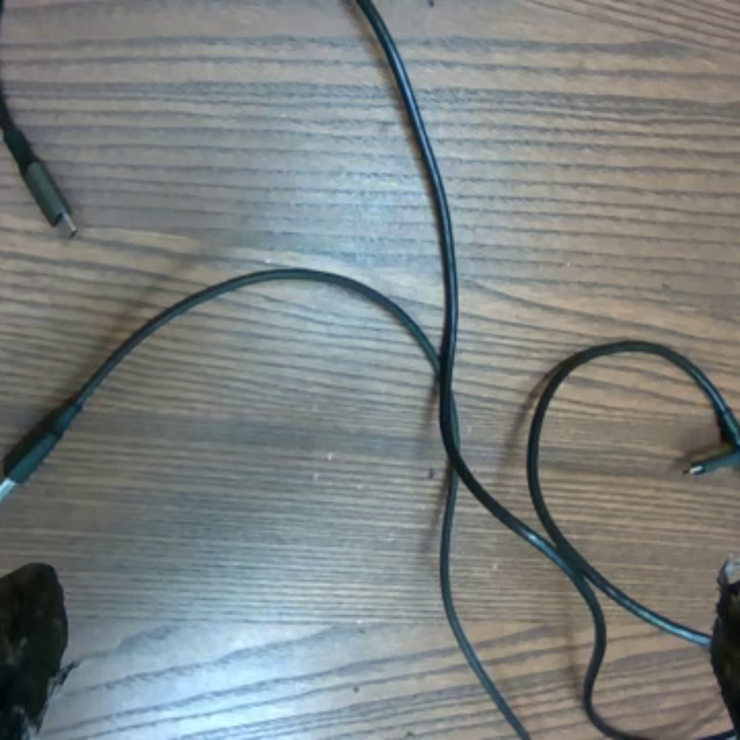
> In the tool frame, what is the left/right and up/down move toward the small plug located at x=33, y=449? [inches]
Left 5.6 in and down 2.7 in.
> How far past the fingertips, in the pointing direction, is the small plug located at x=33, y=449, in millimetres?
Approximately 147 mm.
